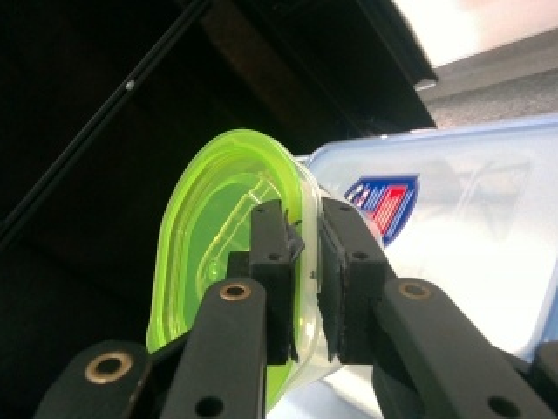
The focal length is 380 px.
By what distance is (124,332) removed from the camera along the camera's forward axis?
119.4 cm

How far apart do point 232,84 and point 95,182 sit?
597 mm

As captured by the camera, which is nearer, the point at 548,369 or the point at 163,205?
the point at 548,369

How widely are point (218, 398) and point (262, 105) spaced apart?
1.450 meters

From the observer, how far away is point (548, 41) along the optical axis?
1445mm

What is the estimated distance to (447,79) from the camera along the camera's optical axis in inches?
70.95

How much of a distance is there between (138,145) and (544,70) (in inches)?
59.01

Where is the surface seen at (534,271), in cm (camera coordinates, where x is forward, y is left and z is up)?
(14.1, -9.4, -2.3)

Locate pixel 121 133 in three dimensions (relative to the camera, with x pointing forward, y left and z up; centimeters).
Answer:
(113.6, 48.0, 23.1)

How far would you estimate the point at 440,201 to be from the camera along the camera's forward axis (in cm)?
18.9

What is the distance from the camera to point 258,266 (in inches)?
3.10

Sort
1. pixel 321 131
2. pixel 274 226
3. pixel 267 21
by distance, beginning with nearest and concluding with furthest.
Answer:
pixel 274 226
pixel 267 21
pixel 321 131

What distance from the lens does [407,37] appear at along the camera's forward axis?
5.457 feet

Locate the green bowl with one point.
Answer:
(220,262)

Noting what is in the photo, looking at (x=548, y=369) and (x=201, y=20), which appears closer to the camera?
(x=548, y=369)

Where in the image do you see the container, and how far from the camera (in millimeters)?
(511, 229), 156 millimeters

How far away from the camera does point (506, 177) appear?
0.173 meters

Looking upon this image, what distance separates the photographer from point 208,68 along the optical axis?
132.0 cm

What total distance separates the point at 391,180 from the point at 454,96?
170.9 centimetres
